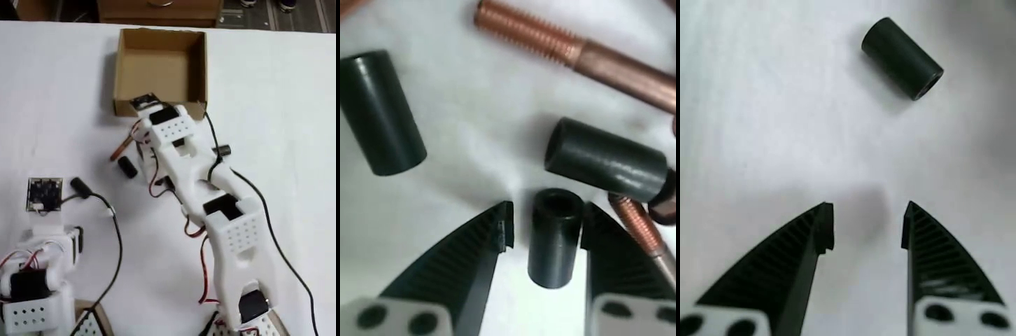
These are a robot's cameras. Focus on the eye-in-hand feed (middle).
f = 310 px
From the lens, the black sleeve at (554, 236) is about 12.5 centimeters away.
From the viewpoint of this photo, the spot at pixel (386, 129) is 10.8 centimeters away.
Measured from the camera, the spot at pixel (657, 309) is 7.4 centimeters away.
Between the spot at pixel (476, 138) and the spot at pixel (421, 305), the greater distance from the camera belongs to the spot at pixel (476, 138).
The actual distance between the black sleeve at (554, 236) and the spot at pixel (427, 31) is close to 8.6 centimeters.
